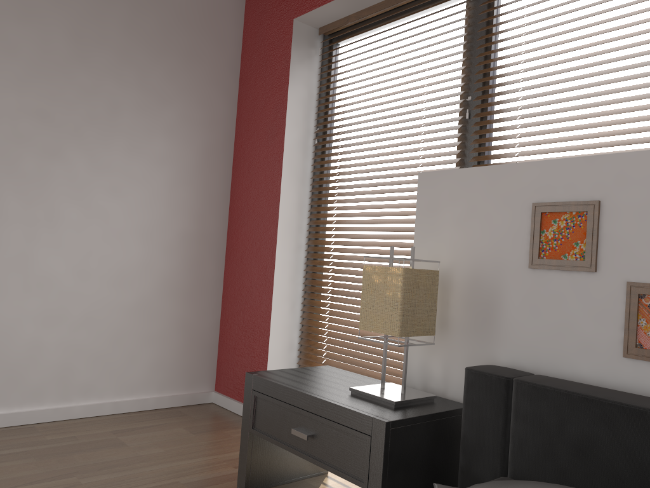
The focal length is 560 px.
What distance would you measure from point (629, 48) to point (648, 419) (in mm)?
1242

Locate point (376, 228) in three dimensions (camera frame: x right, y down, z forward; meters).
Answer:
(0.24, -0.07, 2.63)

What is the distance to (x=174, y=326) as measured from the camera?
308 centimetres

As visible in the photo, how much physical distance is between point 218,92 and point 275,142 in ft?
1.78

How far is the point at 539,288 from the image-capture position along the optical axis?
169cm

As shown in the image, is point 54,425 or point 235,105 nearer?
point 54,425

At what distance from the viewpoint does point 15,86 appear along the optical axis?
255 cm

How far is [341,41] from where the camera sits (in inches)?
118

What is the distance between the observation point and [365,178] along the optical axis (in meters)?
2.70

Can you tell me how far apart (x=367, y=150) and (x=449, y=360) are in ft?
3.80

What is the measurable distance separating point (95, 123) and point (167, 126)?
383mm

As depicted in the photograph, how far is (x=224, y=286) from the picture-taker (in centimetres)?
326

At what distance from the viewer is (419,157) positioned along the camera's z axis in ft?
8.05

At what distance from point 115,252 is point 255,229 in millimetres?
727

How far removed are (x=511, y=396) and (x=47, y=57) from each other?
2.48 m

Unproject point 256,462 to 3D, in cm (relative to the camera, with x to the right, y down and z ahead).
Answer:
(-25, 79, 204)

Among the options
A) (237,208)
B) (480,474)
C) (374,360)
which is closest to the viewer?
(480,474)

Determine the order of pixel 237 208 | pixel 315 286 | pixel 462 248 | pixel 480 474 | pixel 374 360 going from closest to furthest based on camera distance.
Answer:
pixel 480 474, pixel 462 248, pixel 374 360, pixel 315 286, pixel 237 208

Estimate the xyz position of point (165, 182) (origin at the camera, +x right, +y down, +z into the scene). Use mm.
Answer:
(-859, -329, 3027)

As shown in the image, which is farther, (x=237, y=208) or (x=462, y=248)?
(x=237, y=208)

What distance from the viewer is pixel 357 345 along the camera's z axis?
8.73ft

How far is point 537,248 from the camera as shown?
170 centimetres

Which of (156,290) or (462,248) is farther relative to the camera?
(156,290)
